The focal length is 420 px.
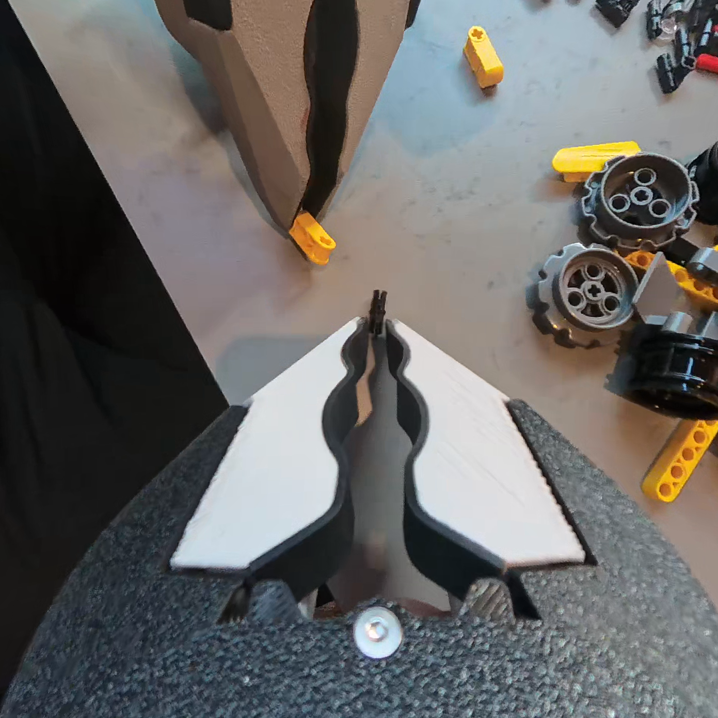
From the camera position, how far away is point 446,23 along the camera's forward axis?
0.592 ft

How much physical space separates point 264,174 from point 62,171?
0.293 m

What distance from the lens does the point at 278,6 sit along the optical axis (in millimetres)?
98

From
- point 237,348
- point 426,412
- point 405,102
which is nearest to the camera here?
point 426,412

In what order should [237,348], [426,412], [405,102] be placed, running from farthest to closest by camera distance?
[405,102], [237,348], [426,412]

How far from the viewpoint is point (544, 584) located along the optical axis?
0.059 meters

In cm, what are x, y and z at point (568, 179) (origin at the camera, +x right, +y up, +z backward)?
(8.6, 7.3, -16.7)

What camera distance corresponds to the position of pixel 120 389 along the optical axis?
249 mm

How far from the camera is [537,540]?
0.213 feet

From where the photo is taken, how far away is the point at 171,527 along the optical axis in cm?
7.0

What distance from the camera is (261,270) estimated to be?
159 millimetres

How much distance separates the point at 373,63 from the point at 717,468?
186 millimetres

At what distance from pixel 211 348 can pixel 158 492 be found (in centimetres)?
8.3

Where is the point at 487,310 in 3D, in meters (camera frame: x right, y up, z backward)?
(0.050, 0.018, -0.158)

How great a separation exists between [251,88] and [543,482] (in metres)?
0.113

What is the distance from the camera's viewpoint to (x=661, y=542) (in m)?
0.064

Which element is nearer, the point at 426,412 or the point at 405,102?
the point at 426,412

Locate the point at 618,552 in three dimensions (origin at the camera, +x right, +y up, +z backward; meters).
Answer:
(0.041, -0.030, -0.062)

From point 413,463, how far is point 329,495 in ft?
0.058

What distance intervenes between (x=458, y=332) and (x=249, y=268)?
0.269 ft

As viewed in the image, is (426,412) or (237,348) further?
(237,348)

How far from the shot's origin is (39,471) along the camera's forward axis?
22.6 cm
